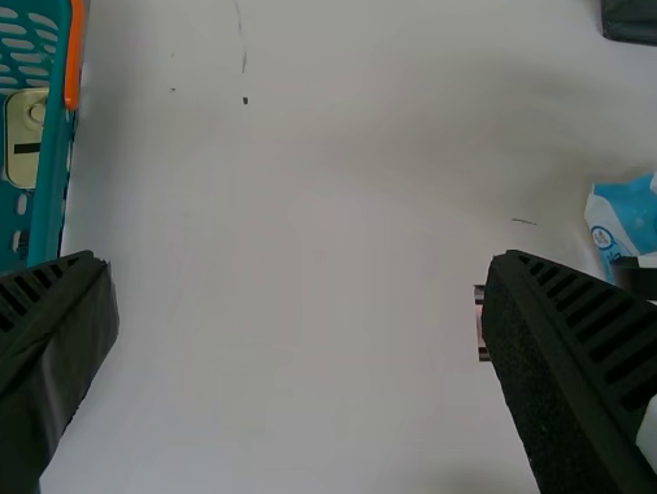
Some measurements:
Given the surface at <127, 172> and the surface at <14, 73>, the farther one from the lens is the surface at <14, 73>.
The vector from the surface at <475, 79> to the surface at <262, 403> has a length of 34 cm.
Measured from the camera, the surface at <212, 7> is 43 cm away.
